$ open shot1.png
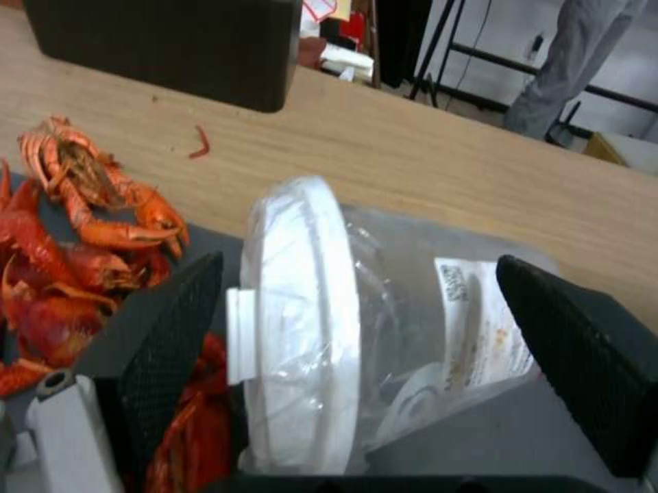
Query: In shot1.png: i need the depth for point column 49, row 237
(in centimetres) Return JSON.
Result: {"answer_cm": 15.1}
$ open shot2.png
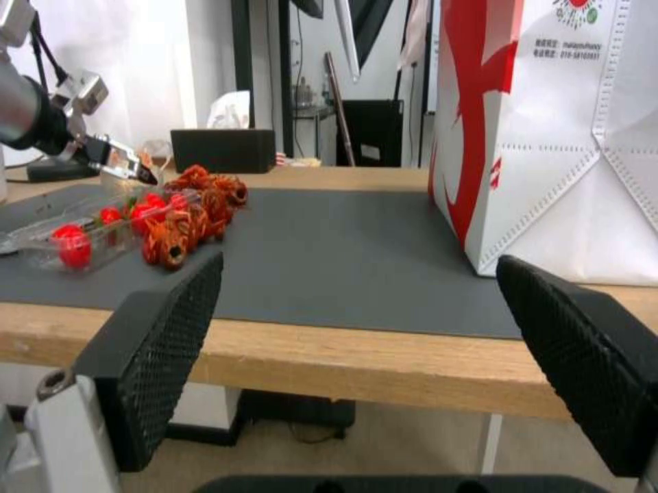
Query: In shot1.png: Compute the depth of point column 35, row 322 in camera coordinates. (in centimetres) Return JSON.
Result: {"answer_cm": 13.5}
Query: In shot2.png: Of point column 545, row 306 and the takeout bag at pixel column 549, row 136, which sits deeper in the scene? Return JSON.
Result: {"answer": "takeout bag at pixel column 549, row 136"}
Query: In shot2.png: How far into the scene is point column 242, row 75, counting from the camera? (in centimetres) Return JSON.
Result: {"answer_cm": 97.4}
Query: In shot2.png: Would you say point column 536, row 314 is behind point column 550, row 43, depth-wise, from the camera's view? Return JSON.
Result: {"answer": false}
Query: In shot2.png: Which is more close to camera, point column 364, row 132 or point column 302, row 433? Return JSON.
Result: {"answer": "point column 302, row 433"}
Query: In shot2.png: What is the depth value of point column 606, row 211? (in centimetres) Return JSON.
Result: {"answer_cm": 29.2}
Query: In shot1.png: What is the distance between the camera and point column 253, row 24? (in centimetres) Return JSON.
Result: {"answer_cm": 27.5}
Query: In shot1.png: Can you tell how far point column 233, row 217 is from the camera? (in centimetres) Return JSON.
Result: {"answer_cm": 23.4}
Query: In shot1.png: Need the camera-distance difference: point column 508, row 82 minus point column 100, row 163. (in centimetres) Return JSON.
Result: {"answer_cm": 189.5}
